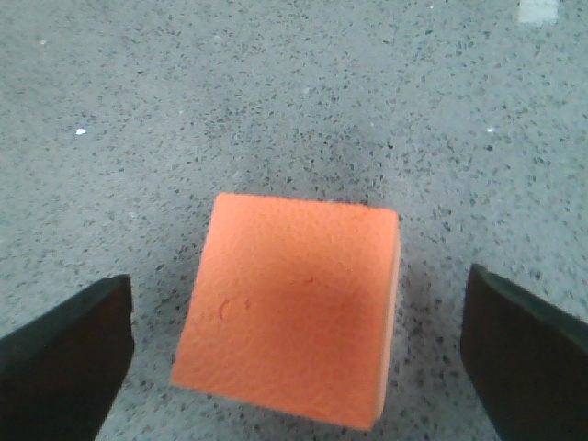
From where the picture was taken, the spot at pixel (187, 362) is about 0.129 meters away.
The depth at the spot at pixel (380, 369) is 0.122 meters.
The picture puts the spot at pixel (128, 131) at a depth of 0.245 meters.
The spot at pixel (302, 56) appears at a camera distance of 0.235 meters.
